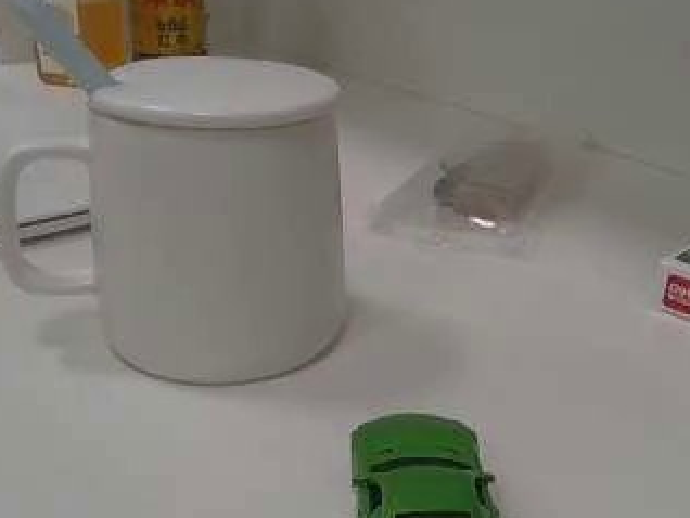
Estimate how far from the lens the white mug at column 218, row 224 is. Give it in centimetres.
27.8
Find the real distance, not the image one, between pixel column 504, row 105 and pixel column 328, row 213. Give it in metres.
0.380
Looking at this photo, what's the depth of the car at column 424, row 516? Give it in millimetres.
195
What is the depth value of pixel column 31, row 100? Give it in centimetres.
62.7
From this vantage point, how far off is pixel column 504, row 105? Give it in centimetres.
64.6
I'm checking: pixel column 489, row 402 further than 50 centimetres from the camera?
No.
